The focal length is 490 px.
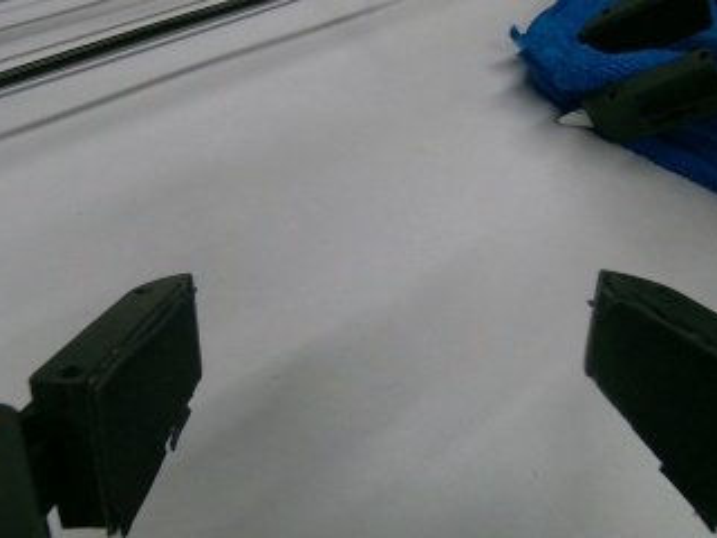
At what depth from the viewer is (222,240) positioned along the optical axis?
152 millimetres

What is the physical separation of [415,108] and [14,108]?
0.15 meters

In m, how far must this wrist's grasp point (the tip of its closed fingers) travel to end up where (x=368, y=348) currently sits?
0.03

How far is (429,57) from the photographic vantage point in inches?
8.07

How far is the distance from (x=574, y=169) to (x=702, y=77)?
4.6 centimetres

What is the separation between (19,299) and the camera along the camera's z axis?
5.38 inches

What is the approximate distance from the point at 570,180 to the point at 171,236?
0.14m

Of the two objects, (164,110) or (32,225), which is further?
(164,110)

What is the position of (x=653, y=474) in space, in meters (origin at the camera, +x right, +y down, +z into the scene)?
(0.078, 0.054, 0.131)

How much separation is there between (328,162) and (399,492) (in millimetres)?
108

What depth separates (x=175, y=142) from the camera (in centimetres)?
17.0

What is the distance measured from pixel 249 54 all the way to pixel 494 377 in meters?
0.15

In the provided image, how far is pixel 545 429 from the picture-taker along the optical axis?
134 mm

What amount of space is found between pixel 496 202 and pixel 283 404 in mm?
99

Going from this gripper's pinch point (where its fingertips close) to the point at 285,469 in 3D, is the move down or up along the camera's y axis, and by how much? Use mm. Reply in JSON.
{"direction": "down", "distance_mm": 43}

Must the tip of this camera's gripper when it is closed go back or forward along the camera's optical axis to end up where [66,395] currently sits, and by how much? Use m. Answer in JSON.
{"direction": "back", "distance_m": 0.054}

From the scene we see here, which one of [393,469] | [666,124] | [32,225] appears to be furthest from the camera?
[666,124]

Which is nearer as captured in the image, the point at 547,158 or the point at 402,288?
the point at 402,288

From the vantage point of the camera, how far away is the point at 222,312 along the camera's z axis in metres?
0.14

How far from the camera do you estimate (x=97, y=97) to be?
0.18 m

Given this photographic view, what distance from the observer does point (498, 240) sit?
16.3 cm

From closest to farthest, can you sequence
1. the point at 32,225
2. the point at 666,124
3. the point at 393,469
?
the point at 393,469, the point at 32,225, the point at 666,124

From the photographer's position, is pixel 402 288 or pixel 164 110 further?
pixel 164 110

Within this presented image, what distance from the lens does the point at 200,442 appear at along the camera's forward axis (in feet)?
0.40

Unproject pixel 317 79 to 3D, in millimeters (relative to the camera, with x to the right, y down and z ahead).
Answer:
(-17, -75, 192)

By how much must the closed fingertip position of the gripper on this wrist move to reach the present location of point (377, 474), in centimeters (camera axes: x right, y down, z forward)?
(-0.1, 4.5, 1.0)

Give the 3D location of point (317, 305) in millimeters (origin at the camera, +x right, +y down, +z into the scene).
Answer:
(-12, 11, 145)
